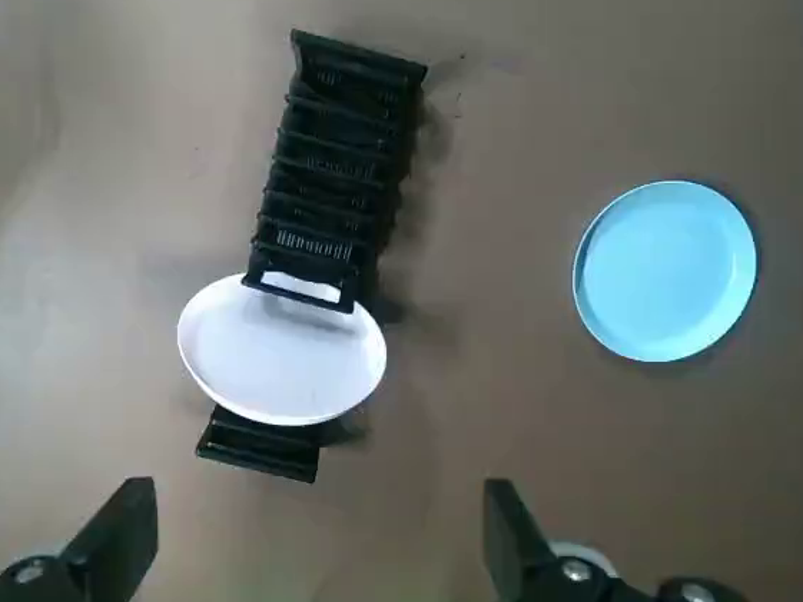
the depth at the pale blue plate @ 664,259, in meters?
0.567m
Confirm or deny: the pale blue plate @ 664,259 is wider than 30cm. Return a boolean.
false
